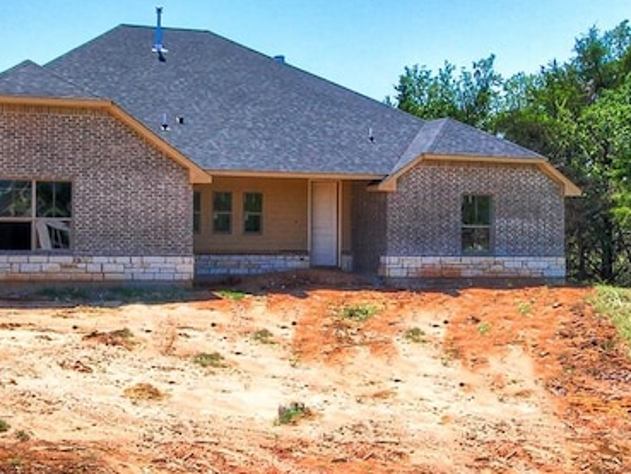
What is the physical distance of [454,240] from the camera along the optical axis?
22.4m

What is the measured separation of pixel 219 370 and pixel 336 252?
12.3 meters

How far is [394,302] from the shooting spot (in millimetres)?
18936

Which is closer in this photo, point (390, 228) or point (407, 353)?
point (407, 353)

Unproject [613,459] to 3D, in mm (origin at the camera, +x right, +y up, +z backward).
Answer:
(2926, -2187, -8889)

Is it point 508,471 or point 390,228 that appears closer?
point 508,471

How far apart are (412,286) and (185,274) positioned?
5.84 meters

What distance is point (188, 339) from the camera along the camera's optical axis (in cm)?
1417

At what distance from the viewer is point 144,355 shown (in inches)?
503

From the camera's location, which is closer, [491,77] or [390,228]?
[390,228]

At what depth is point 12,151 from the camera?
17700 mm

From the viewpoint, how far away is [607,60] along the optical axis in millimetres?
40140

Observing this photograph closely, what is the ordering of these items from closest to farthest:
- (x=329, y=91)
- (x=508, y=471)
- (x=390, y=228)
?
(x=508, y=471)
(x=390, y=228)
(x=329, y=91)

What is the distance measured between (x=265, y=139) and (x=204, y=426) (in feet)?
47.2

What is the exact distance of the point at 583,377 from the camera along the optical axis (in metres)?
12.5

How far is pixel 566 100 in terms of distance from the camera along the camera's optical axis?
3301 cm

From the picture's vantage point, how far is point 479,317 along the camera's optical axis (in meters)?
17.4

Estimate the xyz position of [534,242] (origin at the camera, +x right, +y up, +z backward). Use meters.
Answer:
(5.77, -0.11, -23.19)

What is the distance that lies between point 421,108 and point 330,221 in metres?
15.8

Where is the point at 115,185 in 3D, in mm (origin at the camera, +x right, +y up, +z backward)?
(-4479, 1143, -18622)

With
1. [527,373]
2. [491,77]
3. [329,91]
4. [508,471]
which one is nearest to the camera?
[508,471]

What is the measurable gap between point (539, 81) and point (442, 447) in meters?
34.3

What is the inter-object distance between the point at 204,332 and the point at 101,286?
4682 millimetres
